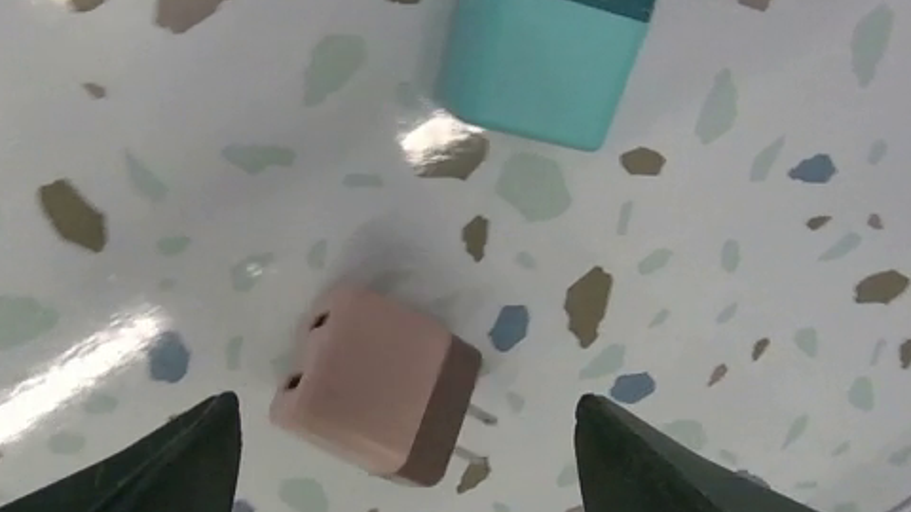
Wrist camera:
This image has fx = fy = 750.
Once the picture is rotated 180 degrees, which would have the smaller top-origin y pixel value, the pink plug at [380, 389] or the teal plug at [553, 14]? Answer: the pink plug
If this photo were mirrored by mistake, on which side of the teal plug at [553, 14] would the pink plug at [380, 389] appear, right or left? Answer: right
